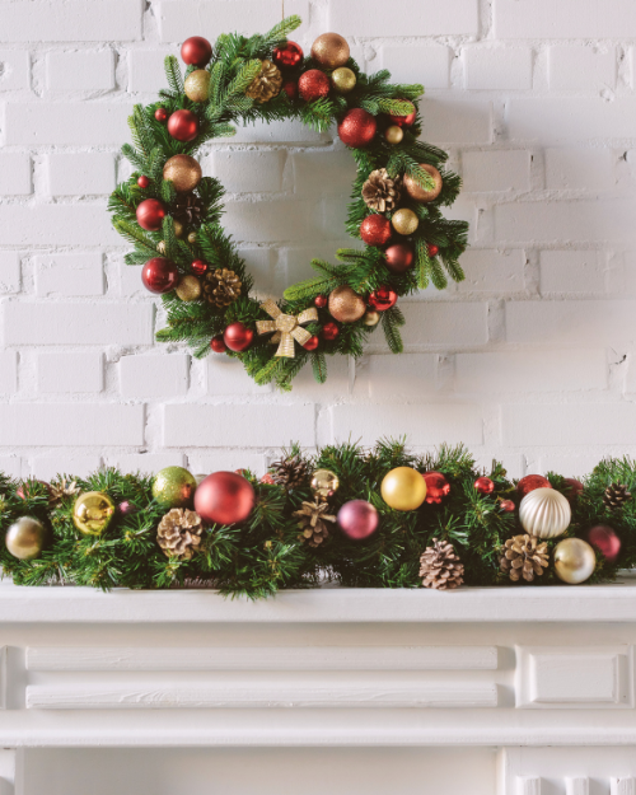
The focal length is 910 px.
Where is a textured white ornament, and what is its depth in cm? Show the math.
Position in the image: (545, 513)
Edge pixels: (519, 509), (571, 517)
Span in pixels = √((571 − 519)² + (517 − 509)²) = 53 px
True span ≈ 6.9 cm
Distance = focal length × true span / span in pixels = 910 × 6.9 / 53 = 118.5 cm
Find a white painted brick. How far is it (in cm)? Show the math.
Position in the image: (532, 370)
Edge pixels: (456, 373), (607, 369)
Span in pixels = √((607 − 456)² + (373 − 369)²) = 151 px
True span ≈ 25.4 cm
Distance = focal length × true span / span in pixels = 910 × 25.4 / 151 = 153.1 cm
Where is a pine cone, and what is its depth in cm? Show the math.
Position in the image: (440, 566)
Edge pixels: (433, 539), (445, 589)
Span in pixels = √((445 − 433)² + (589 − 539)²) = 51 px
True span ≈ 6.6 cm
Distance = focal length × true span / span in pixels = 910 × 6.6 / 51 = 117.8 cm
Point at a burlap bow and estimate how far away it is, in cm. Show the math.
Position in the image: (285, 327)
Edge pixels: (257, 321), (311, 335)
Span in pixels = √((311 − 257)² + (335 − 321)²) = 56 px
True span ≈ 8.5 cm
Distance = focal length × true span / span in pixels = 910 × 8.5 / 56 = 138.1 cm
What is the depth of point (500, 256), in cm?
153.1
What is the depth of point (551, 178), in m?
1.527
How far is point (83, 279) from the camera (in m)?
1.536
